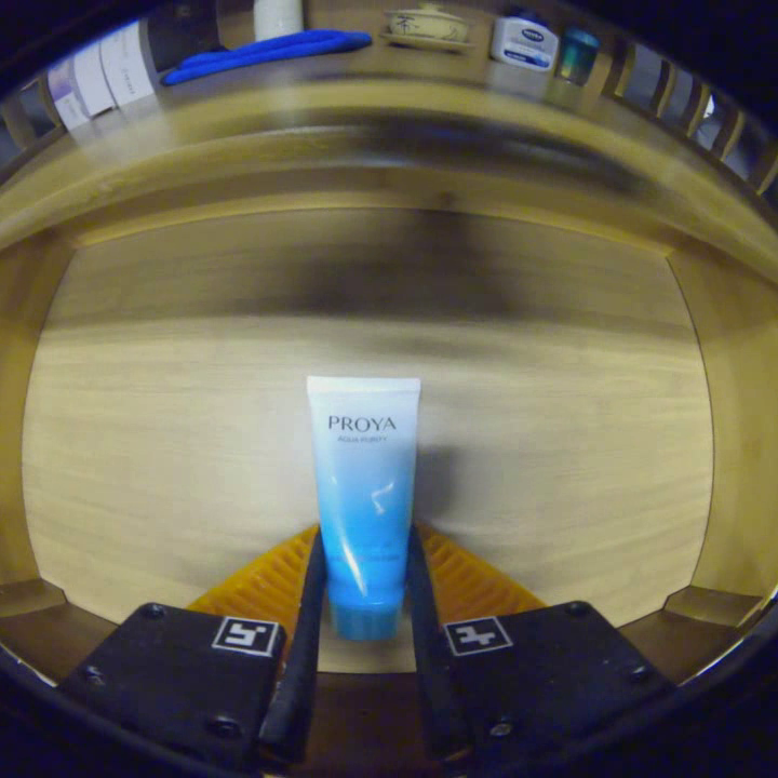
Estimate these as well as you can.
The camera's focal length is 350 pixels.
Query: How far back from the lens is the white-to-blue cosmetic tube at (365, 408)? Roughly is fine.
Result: ~11 cm
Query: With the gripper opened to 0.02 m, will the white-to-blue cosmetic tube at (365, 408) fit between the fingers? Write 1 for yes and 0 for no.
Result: 0
